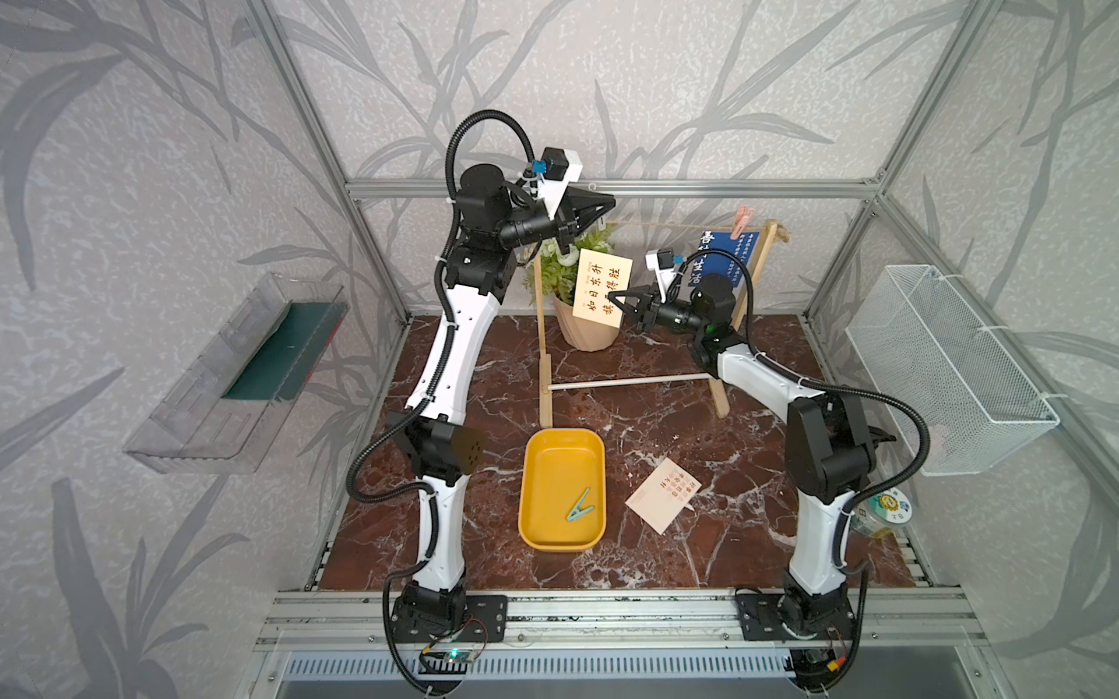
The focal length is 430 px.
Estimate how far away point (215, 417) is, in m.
0.648
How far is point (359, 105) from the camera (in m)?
0.843
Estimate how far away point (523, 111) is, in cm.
85.7
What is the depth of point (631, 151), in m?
0.923
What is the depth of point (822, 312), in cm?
122.7
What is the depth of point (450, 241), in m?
0.601
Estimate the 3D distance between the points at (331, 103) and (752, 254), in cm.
85.9
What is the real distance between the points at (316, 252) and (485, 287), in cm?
55.7
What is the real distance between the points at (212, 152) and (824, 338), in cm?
139.5
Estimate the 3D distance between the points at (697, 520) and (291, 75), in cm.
112.8
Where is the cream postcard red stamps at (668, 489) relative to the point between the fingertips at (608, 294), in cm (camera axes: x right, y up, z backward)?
12.9, -39.9, -7.7
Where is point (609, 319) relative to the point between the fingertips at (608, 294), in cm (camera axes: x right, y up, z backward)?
0.2, -4.7, -1.8
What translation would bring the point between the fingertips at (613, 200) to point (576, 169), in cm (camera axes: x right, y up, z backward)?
-5.5, 0.6, 9.6
